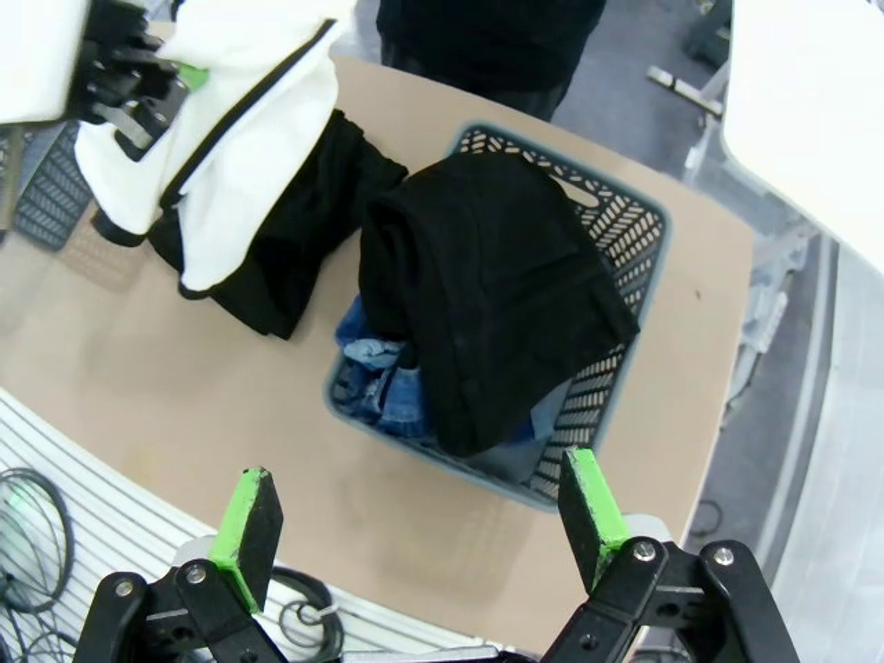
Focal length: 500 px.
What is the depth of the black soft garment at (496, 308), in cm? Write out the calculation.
True span ≈ 19.8 cm
Endpoints: (417, 174), (546, 392)
Span in the image = √((546 − 417)² + (392 − 174)²) = 253 px
Depth = focal length × true span / span in the image = 500 × 19.8 / 253 = 39.1 cm
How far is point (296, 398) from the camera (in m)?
0.51
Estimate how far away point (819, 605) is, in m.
1.02
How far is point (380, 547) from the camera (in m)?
0.48
